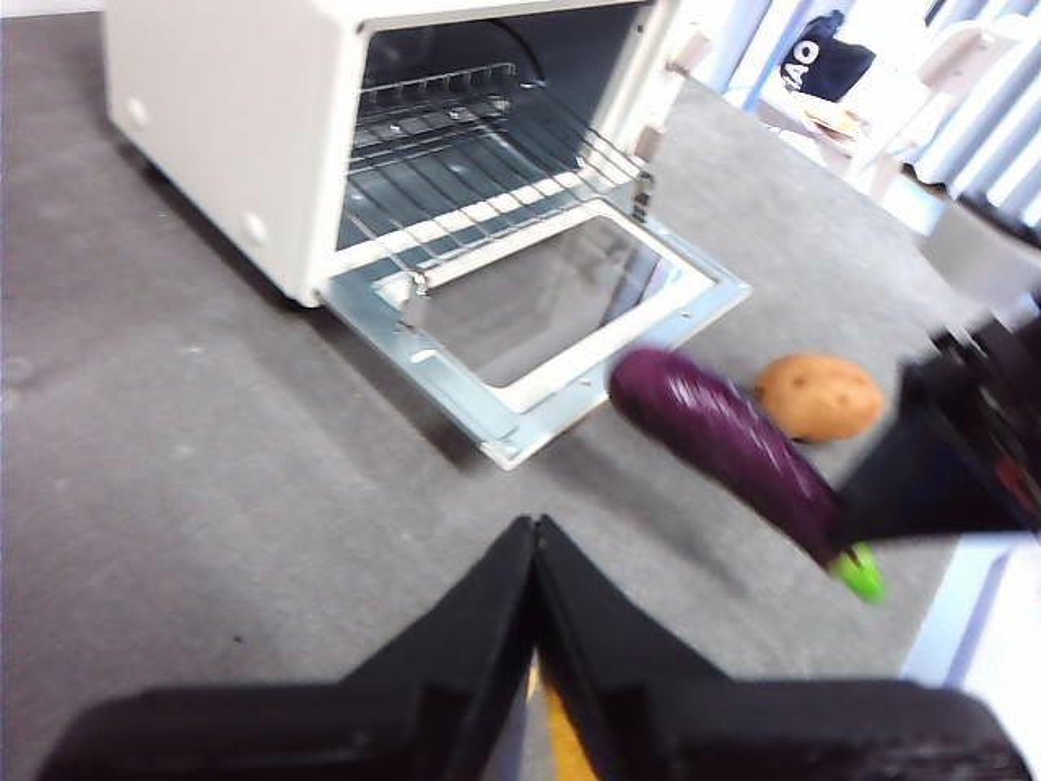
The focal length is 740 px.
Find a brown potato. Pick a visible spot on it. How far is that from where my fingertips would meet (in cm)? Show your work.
Where the fingertips would meet: pixel (538, 568), depth ≈ 12.3 cm
Brown potato: pixel (820, 397), depth ≈ 50.3 cm
Forward = object depth - fingertip depth = 50.3 - 12.3 = 38.0 cm
Right of the fingertips ≈ 19.4 cm
Down from the fingertips ≈ -2.5 cm
Total distance = √(forward² + right² + down²) = √(38.0² + 19.4² + (-2.5)²) = 42.7 cm
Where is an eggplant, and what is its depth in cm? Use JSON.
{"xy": [732, 440], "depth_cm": 34.8}
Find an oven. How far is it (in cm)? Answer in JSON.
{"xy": [210, 114], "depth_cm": 40.4}
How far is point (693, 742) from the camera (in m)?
0.051
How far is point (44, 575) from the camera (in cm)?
32.0
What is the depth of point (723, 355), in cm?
58.2
